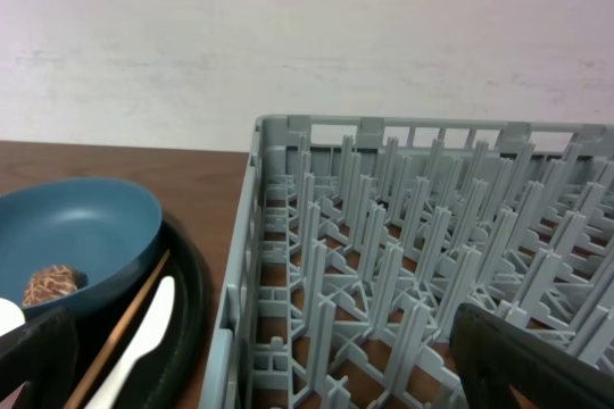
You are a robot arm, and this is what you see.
Would a 8 inches forward shift leave the gripper's fingertips short of the chopstick at x=97, y=365? (Y/N)

N

To get the chopstick at x=97, y=365 over to the dark blue plate at x=81, y=223, would it have to move closer to the camera or farther from the camera?

farther

Does the dark blue plate at x=81, y=223 have to be shifted right or left in the frame to come in line with the gripper?

right

